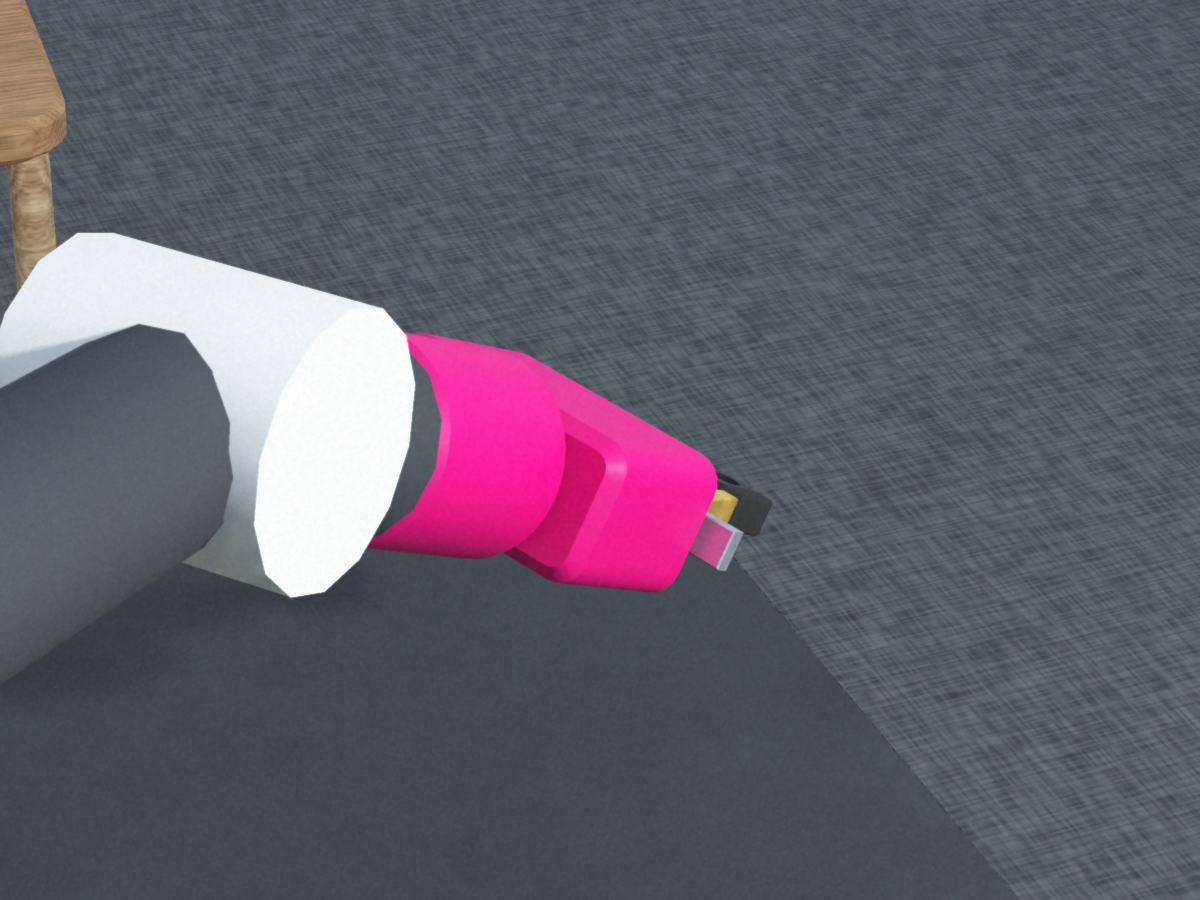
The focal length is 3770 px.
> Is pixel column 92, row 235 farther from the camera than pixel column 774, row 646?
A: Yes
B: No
B
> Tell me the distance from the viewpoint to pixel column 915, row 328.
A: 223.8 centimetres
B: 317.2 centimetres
B
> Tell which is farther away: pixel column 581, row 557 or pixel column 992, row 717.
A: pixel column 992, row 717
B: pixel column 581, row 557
A
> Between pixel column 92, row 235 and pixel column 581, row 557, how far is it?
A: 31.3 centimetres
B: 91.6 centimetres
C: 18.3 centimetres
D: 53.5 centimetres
C
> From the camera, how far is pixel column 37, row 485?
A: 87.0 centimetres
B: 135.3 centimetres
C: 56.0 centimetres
A
